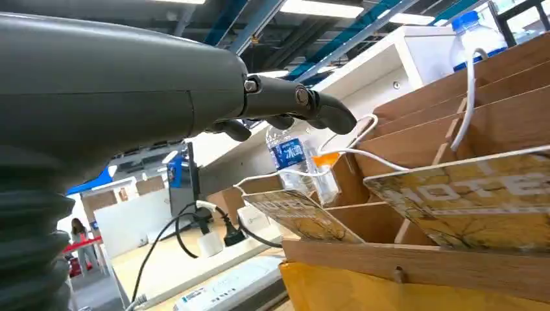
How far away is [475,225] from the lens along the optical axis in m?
0.085

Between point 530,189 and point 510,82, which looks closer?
point 530,189

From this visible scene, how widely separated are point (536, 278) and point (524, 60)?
0.161 metres

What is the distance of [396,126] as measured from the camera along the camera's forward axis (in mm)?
235

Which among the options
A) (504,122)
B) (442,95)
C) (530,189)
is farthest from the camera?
(442,95)

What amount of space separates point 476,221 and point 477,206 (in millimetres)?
10

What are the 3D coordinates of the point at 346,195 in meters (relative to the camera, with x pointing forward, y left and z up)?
(0.249, -0.060, -0.034)

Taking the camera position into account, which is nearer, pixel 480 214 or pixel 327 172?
pixel 480 214

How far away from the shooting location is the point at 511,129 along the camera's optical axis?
6.09 inches

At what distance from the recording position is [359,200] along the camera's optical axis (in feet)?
0.832

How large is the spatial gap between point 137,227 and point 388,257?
1.452 m

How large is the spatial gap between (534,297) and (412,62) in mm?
378

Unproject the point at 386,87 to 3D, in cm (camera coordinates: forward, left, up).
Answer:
(63.1, -24.4, 15.8)

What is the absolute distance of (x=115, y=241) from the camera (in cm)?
127.2

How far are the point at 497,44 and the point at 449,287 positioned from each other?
398mm

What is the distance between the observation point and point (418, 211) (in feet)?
0.300

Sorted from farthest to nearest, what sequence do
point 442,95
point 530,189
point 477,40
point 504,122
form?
point 477,40
point 442,95
point 504,122
point 530,189

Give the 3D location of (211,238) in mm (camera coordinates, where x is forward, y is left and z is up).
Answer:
(456, 112, -135)

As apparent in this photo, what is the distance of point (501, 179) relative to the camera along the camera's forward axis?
6.4 cm

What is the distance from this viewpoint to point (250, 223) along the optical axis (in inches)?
18.99

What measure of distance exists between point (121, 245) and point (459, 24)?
4.797 ft

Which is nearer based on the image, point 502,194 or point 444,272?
point 502,194

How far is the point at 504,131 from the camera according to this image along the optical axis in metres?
0.158
